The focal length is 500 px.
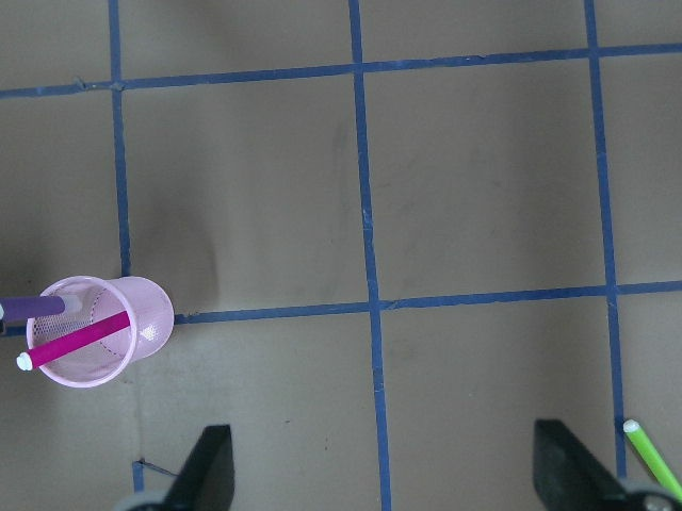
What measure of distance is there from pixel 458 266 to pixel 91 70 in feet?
1.373

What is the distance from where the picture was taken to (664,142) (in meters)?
0.495

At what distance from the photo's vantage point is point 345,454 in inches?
19.51

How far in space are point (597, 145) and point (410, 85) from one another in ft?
0.643

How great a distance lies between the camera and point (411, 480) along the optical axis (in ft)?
1.625

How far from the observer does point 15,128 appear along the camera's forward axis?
49.7 centimetres

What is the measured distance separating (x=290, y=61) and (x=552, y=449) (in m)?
0.454

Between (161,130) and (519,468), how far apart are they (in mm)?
494

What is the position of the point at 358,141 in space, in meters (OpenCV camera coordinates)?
(0.015, -0.115, 0.496)

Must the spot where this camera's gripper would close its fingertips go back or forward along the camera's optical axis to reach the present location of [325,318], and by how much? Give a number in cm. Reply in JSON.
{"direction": "forward", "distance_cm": 33.6}

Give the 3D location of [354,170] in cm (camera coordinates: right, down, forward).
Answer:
(1.1, -8.5, 49.6)

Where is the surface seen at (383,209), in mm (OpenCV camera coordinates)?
(40, -46, 496)

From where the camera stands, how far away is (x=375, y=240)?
1.627 feet

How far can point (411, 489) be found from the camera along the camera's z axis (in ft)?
1.625

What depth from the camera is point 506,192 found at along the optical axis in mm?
496

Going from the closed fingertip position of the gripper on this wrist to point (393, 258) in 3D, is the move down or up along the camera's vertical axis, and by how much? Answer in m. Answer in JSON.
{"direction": "up", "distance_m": 0.055}

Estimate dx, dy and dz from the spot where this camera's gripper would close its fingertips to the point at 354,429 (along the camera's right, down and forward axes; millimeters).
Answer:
(-1, 116, 335)

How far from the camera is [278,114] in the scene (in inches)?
19.54

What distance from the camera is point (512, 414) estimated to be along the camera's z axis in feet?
1.624

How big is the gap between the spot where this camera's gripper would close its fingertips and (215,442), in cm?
5.4

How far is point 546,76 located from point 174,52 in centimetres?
37.3

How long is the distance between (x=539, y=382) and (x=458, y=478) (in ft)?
0.412
